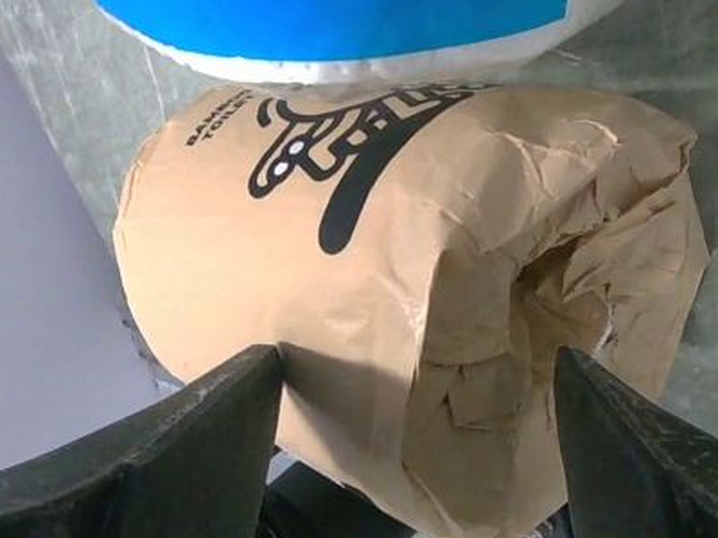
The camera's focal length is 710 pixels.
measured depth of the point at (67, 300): 21 inches
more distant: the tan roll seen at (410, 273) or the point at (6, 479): the tan roll seen at (410, 273)
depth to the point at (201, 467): 4 inches
